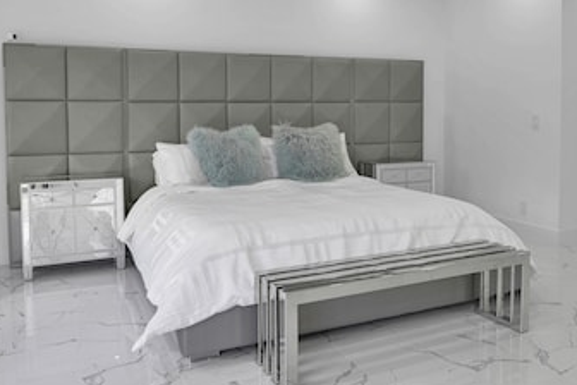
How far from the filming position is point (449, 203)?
10.8ft

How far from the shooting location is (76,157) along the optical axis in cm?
392

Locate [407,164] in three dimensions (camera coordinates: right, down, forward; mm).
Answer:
(1099, -288, 5058)

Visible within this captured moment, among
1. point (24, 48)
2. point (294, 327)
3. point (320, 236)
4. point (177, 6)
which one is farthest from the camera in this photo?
point (177, 6)

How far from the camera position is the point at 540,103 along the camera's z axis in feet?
15.7

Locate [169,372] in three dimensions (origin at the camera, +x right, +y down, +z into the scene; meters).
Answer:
(-0.57, 0.82, 2.50)

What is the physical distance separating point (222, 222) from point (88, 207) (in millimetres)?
1588

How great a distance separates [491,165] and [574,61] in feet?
3.92

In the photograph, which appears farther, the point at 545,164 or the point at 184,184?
the point at 545,164

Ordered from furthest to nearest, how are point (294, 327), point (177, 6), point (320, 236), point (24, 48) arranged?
point (177, 6) > point (24, 48) > point (320, 236) > point (294, 327)

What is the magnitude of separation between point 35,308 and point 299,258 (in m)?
1.72

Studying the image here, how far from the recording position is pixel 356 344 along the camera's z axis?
9.32ft

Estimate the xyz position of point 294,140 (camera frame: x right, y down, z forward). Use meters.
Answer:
(0.03, -0.42, 4.12)

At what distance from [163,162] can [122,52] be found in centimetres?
95

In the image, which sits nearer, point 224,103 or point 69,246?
point 69,246

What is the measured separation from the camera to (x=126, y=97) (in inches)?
159

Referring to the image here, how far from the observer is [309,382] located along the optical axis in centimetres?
246

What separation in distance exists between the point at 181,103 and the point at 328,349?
94.1 inches

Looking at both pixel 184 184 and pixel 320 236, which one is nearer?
pixel 320 236

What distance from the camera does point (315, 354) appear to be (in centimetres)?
272

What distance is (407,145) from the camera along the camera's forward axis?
17.7 feet

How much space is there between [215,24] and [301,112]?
111 cm

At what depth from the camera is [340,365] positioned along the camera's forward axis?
262cm
